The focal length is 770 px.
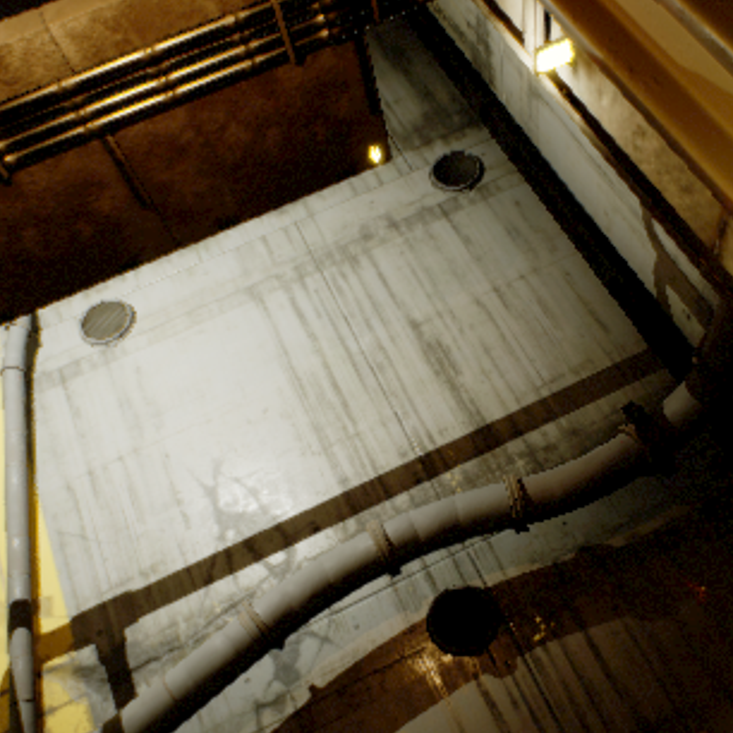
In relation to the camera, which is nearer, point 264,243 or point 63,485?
point 63,485

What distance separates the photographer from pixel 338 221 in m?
12.2

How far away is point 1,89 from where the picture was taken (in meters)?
5.57

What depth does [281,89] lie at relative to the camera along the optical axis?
6.26 m

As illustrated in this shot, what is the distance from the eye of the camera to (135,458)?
414 inches

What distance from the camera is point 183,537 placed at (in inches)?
383

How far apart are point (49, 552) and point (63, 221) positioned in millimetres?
5257

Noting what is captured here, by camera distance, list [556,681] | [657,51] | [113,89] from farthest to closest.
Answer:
[556,681], [113,89], [657,51]

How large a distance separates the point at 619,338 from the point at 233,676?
6.37 meters

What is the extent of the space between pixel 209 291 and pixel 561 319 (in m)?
5.18

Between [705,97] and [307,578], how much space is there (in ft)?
20.3

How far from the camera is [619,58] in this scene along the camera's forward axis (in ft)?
9.92

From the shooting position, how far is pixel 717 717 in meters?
7.22

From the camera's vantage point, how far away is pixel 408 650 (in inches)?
327

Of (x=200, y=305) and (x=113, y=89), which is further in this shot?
(x=200, y=305)

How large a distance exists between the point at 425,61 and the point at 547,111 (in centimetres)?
386

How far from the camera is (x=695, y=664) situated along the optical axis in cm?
756

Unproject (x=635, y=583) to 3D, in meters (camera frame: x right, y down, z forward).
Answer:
(3.07, 2.47, 8.19)

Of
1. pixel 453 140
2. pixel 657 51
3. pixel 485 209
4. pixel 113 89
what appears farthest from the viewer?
pixel 453 140

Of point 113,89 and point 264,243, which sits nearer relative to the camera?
point 113,89

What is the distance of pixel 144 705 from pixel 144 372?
5.12 m

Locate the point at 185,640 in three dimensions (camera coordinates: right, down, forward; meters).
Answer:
(-2.10, 3.25, 8.95)

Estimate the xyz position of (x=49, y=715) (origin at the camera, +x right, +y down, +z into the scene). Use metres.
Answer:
(-3.60, 4.02, 8.80)
